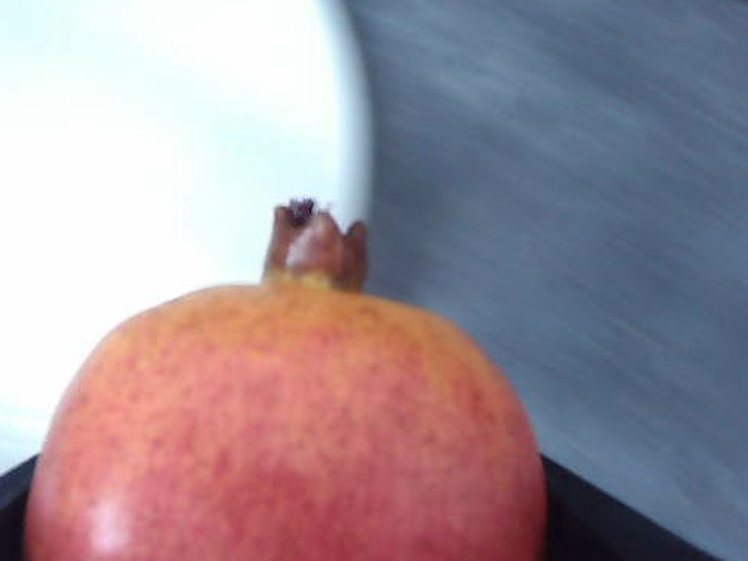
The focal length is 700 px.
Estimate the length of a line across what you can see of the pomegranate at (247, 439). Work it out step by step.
Real span ≈ 6.8 cm
Edges: (47, 439), (534, 439)
Apparent span = 534 - 47 = 487 px
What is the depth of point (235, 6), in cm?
20.9
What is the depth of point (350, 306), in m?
0.097
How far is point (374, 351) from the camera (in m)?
0.090
